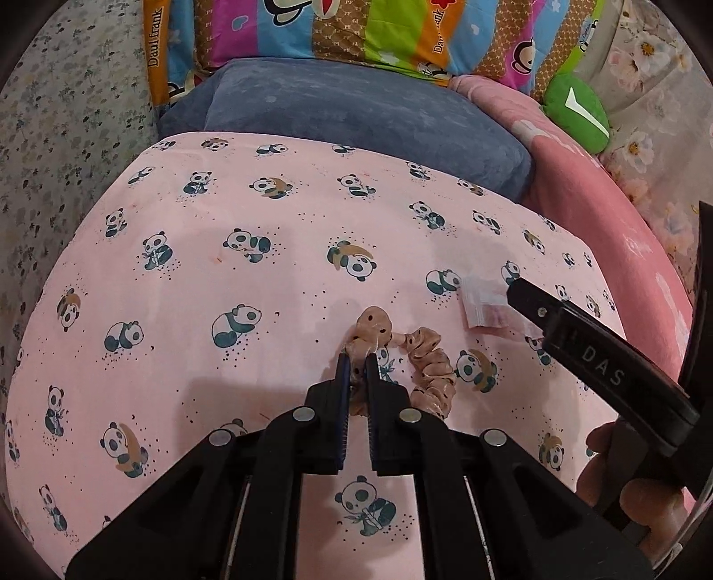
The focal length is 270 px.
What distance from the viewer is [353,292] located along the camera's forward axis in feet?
0.593

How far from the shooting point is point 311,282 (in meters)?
0.178

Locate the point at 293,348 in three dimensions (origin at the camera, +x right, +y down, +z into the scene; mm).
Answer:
(-37, 33, 152)

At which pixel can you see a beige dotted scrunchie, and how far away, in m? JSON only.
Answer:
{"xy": [429, 357], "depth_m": 0.156}

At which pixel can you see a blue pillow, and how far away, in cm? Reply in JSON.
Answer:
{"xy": [357, 111], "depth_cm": 36.3}

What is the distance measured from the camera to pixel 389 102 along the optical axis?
1.426 ft

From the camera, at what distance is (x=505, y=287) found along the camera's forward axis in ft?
0.701

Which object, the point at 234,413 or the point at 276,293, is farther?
the point at 276,293

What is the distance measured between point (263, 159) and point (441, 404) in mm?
261

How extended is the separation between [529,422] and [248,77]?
25.12 inches

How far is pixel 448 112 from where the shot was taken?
511 millimetres

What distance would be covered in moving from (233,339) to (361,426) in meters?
0.087

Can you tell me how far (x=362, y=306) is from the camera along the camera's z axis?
0.176m

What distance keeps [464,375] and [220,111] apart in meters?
0.454

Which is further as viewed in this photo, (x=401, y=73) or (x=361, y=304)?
(x=401, y=73)

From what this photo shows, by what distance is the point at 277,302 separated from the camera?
165 mm

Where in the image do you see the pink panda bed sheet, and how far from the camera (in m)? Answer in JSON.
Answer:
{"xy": [200, 276], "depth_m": 0.162}

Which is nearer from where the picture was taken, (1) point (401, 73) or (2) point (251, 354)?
(2) point (251, 354)

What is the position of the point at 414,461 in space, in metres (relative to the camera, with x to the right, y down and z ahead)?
(0.015, 0.046, 0.062)

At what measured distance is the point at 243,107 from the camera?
31.6cm
